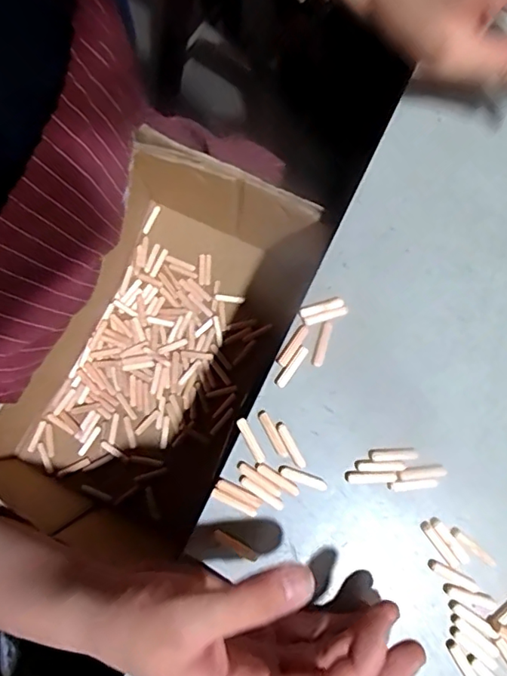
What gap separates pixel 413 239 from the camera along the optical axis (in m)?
0.355

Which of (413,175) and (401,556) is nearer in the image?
(401,556)

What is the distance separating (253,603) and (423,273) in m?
0.229

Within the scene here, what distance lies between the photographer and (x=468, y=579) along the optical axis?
0.311 m

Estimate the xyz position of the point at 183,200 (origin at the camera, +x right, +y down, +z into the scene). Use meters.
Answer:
(-0.068, -0.135, 0.511)

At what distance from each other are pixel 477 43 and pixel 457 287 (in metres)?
0.142

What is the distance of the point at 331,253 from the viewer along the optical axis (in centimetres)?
35.0

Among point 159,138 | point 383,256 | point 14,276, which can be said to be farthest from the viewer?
point 159,138

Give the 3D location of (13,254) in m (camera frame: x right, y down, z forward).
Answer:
(-0.126, -0.044, 0.273)

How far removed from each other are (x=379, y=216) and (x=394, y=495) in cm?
18.2

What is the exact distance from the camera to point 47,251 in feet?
0.968

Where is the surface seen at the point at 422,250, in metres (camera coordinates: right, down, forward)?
(0.115, -0.059, 0.354)

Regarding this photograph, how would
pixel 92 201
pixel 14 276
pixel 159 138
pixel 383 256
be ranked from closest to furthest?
1. pixel 14 276
2. pixel 92 201
3. pixel 383 256
4. pixel 159 138

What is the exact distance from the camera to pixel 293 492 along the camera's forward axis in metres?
0.318

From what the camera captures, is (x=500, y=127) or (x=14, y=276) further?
(x=500, y=127)

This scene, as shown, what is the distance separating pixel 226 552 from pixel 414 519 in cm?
11.7

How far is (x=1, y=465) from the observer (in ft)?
1.476

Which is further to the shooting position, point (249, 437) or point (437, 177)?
point (437, 177)

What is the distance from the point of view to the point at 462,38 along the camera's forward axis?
28.8cm

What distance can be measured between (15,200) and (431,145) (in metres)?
0.276

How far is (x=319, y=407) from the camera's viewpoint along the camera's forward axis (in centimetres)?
33.1

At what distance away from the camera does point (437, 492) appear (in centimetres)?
32.1

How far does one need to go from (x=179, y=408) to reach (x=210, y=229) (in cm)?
17.5
